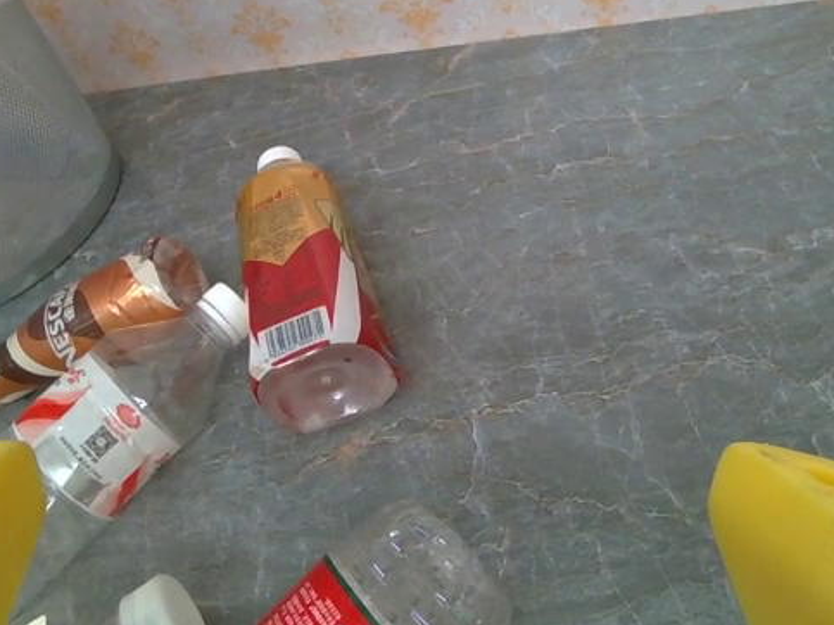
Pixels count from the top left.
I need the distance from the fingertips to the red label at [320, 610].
about 16.2 centimeters
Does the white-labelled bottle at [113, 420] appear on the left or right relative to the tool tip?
left
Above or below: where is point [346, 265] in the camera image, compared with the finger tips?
above
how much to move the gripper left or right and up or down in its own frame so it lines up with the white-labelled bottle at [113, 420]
left by 12.1 centimeters / down by 14.6 centimeters
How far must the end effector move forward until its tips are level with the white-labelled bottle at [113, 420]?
about 17.0 centimeters
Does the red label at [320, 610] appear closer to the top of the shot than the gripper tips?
no
